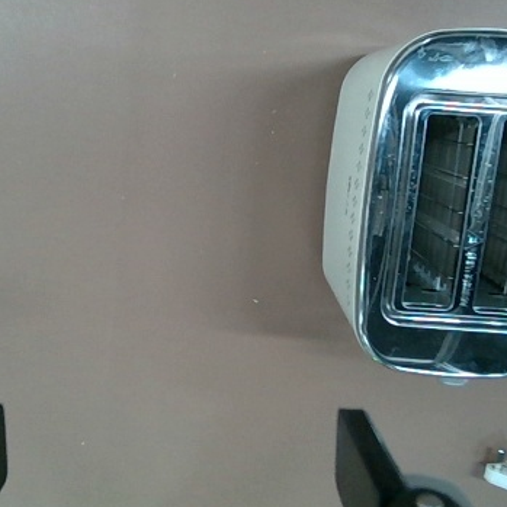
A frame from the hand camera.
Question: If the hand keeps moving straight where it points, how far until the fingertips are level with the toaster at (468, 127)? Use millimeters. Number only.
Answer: 245

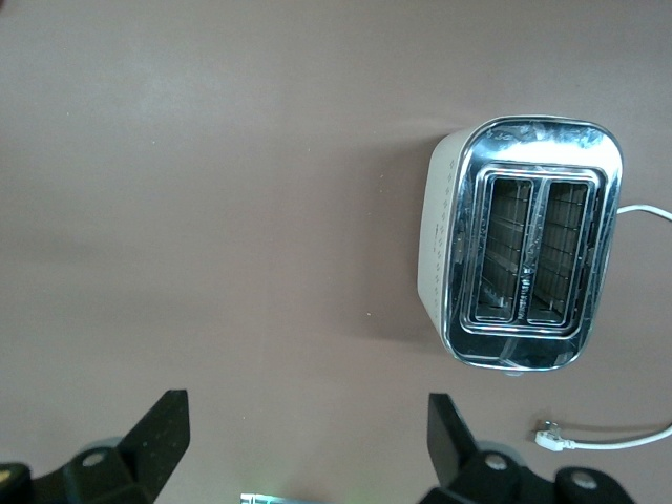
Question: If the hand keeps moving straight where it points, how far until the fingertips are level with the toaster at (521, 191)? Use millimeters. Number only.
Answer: 245

